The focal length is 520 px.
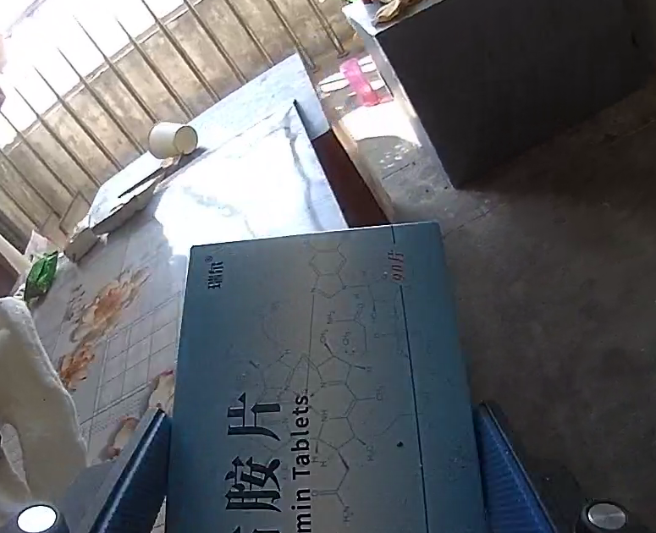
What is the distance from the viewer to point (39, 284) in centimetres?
67.0

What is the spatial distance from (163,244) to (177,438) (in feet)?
1.53

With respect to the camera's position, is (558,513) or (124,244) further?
(124,244)

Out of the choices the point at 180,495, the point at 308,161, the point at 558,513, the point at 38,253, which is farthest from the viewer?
the point at 38,253

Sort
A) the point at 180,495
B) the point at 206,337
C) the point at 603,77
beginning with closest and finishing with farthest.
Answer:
the point at 180,495 → the point at 206,337 → the point at 603,77

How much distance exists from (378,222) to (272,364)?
64.3 cm

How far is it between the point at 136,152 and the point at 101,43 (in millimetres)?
574

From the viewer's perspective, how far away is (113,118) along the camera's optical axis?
2256 mm

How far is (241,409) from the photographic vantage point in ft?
0.37

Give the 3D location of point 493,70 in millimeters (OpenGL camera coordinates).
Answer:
(343, 407, -991)

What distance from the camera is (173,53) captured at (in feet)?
6.99

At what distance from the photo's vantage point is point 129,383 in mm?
396

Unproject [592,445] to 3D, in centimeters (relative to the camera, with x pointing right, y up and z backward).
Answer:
(36.3, -24.0, -61.7)

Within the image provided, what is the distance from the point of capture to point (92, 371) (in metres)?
0.44

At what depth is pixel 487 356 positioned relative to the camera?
81.4cm

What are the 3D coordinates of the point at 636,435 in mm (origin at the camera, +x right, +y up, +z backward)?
(419, -223, -589)

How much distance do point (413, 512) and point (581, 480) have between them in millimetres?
636

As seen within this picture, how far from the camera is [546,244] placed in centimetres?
90.4

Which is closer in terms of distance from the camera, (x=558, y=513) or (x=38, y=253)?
(x=558, y=513)

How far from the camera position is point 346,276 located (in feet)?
0.43

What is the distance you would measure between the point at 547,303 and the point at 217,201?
1.869ft

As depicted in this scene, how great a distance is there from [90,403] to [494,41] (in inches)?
37.78

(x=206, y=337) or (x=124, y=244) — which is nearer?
(x=206, y=337)
